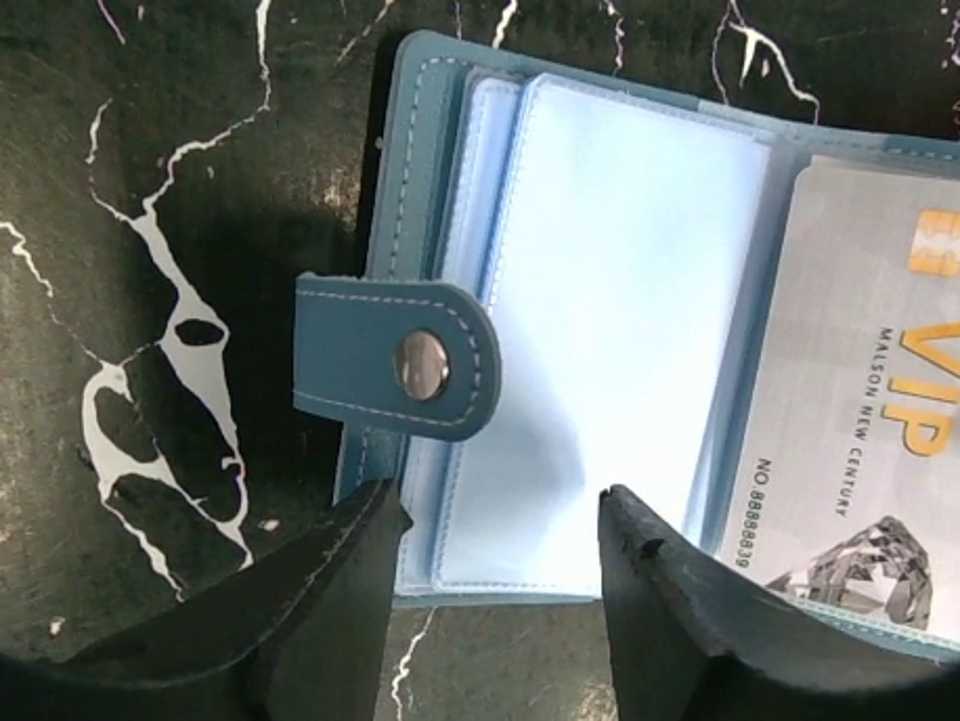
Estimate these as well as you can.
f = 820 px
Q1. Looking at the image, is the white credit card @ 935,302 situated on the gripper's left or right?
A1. Right

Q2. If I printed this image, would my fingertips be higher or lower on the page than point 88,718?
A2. Higher

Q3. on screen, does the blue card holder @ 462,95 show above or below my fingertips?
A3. Above

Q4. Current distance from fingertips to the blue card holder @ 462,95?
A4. Roughly 7cm

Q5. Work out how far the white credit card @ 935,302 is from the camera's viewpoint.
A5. Roughly 15cm

